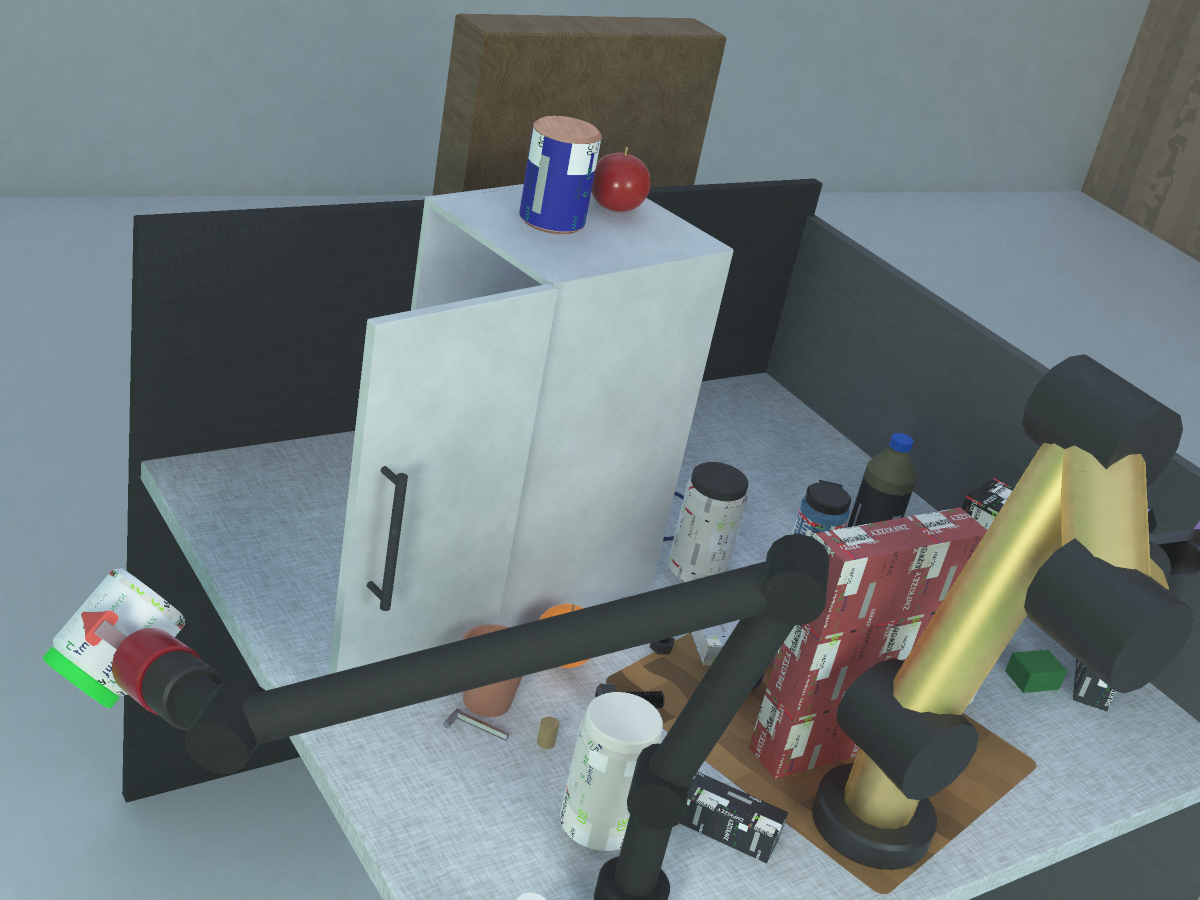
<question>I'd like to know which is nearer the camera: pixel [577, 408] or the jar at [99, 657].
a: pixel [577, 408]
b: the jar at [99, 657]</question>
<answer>b</answer>
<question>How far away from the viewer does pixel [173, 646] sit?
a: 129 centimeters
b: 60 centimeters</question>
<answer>a</answer>
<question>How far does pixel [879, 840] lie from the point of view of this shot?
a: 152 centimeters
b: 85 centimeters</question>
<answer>a</answer>
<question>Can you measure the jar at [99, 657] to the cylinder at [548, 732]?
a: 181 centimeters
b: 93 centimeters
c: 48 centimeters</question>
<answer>c</answer>
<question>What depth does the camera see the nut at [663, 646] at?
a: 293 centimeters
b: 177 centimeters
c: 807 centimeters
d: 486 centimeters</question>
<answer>b</answer>
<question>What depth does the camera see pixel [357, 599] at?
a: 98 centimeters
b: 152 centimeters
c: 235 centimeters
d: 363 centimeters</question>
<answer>b</answer>
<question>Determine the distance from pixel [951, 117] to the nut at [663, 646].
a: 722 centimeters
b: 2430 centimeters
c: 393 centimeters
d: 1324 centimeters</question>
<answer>c</answer>
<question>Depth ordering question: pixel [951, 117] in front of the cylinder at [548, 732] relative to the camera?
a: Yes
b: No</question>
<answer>b</answer>
